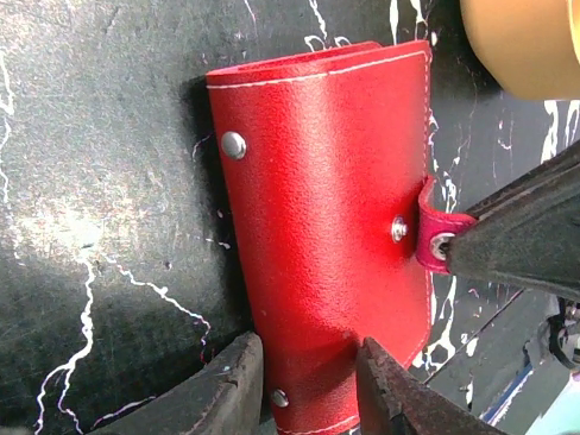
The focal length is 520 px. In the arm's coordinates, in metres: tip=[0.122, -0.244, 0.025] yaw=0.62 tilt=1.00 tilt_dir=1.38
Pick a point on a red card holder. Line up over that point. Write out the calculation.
Red card holder: pixel (321, 113)
Where the gripper would land: (305, 346)
Gap right in the picture ≈ -0.010 m (as if seen from straight overhead; perspective puts the point's pixel right of the landing spot)
Gap up in the picture ≈ 0.064 m
Picture right, in the arm's axes = (cos(yaw), sin(yaw)) = (cos(0.62), sin(0.62)) = (0.814, 0.581)
Picture up, in the arm's axes = (-sin(yaw), cos(yaw)) = (-0.581, 0.814)
Move = gap right × picture right + gap up × picture up = -0.010 × (0.814, 0.581) + 0.064 × (-0.581, 0.814) = (-0.045, 0.046) m
New position = tip + move = (0.122, -0.244) + (-0.045, 0.046) = (0.077, -0.198) m
Length of the move = √((-0.045)² + 0.046²) = 0.064 m
Lined up before the move (within 0.02 m)? 0.064 ≥ 0.02, so no
